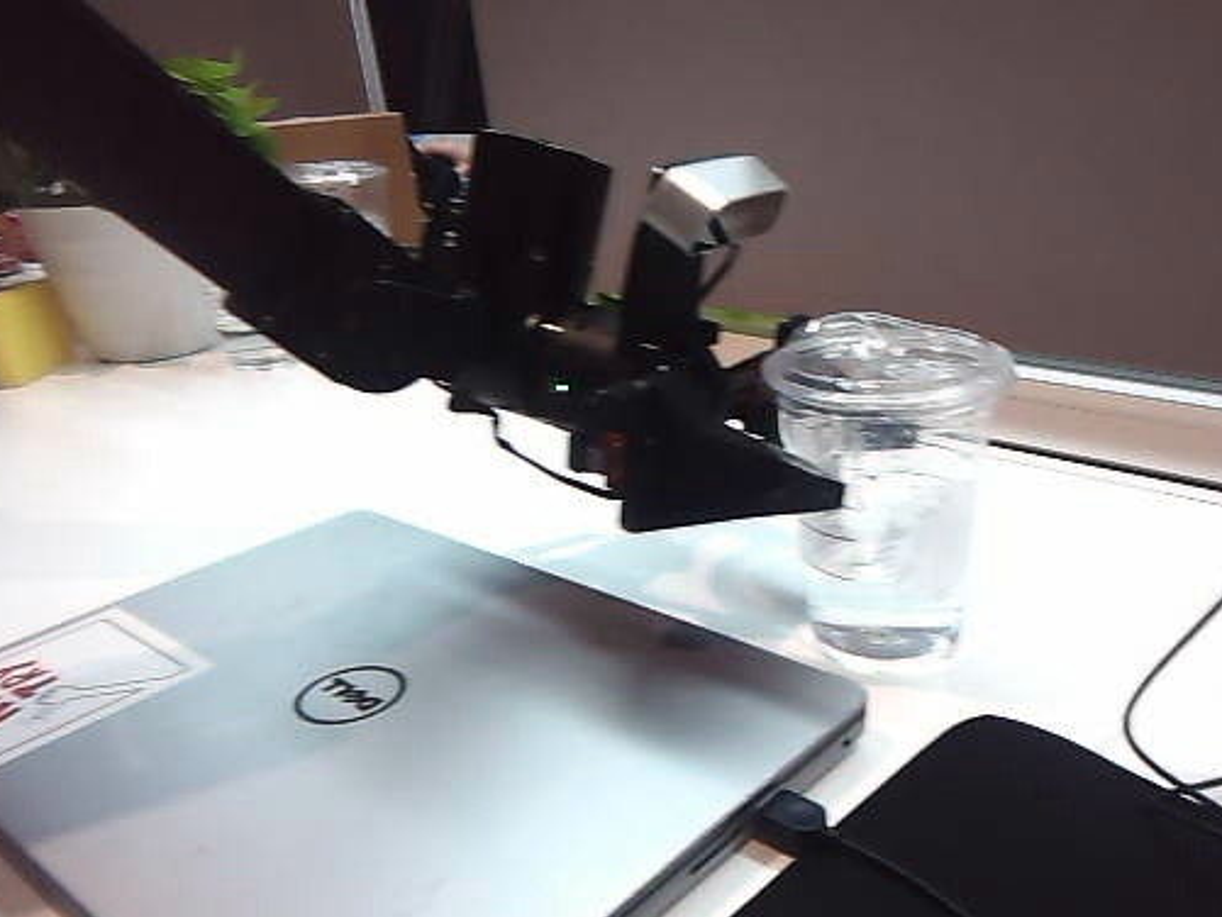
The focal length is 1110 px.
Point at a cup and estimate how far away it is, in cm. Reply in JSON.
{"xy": [884, 396], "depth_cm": 39.2}
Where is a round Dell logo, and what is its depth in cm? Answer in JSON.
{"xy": [352, 693], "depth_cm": 41.5}
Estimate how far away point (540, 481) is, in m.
0.655
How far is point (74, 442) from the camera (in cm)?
75.9
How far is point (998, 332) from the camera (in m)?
0.779
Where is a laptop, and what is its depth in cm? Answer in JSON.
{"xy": [369, 779], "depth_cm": 36.6}
